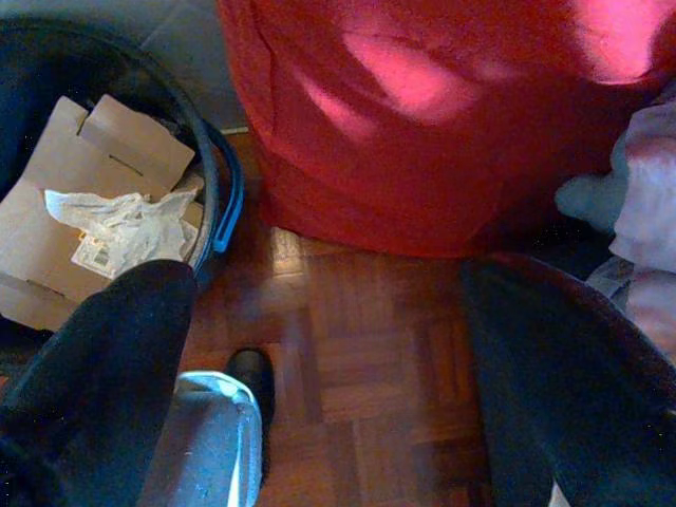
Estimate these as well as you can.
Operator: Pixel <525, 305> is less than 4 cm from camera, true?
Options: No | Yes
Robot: No
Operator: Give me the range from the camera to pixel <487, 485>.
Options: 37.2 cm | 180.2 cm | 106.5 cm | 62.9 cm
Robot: 62.9 cm
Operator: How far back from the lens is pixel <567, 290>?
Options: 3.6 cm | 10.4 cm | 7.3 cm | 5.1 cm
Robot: 7.3 cm
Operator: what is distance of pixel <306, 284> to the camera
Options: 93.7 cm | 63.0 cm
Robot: 63.0 cm
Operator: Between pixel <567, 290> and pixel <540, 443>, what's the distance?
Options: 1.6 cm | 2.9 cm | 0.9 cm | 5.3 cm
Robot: 2.9 cm
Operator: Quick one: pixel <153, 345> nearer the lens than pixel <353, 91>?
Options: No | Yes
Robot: Yes
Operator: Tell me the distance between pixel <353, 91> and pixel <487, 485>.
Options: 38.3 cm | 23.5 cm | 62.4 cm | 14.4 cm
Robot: 62.4 cm
